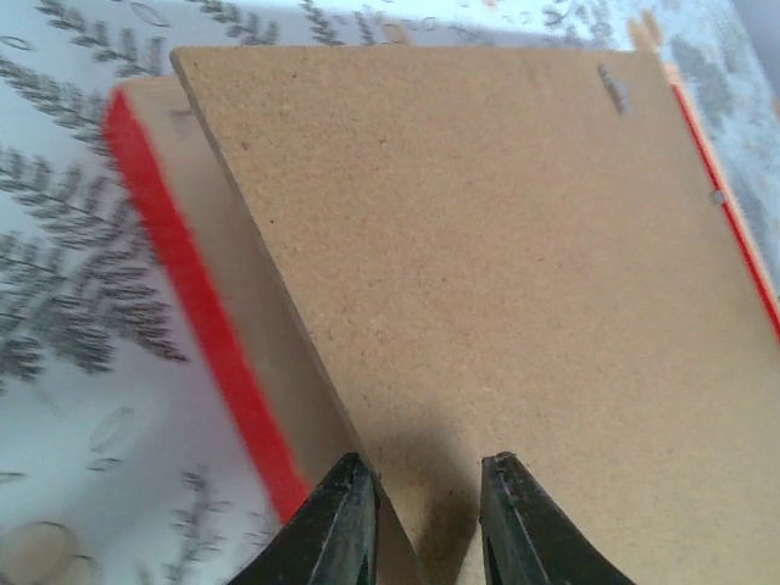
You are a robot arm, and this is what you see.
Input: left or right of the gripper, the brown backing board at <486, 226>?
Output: The brown backing board at <486, 226>? right.
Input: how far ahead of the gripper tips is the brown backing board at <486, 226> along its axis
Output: 0.058 metres or so.
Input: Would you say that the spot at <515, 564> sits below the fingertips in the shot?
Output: Yes.
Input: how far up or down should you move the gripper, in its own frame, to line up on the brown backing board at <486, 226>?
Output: That's 0.029 metres up, gripper frame.
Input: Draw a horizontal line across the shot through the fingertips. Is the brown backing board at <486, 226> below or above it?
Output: In the shot, the brown backing board at <486, 226> is above the fingertips.
